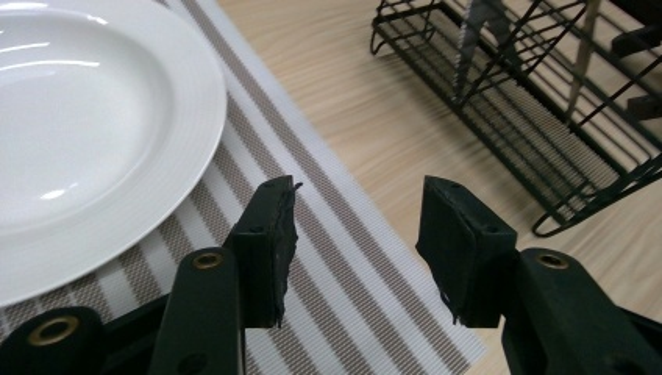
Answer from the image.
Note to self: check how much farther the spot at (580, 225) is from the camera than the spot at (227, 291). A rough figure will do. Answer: 178 millimetres.
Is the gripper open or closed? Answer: The gripper is open.
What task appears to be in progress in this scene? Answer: The gripper appears to be handling or arranging tableware, although the exact task is not certain.
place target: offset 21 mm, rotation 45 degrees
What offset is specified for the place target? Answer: 21 mm
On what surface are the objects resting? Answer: The objects are on a light wood-grain surface that is partly covered by a striped mat.
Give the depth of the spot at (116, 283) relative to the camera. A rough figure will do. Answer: 166 millimetres.
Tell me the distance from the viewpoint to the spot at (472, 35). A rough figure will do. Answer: 220 millimetres.
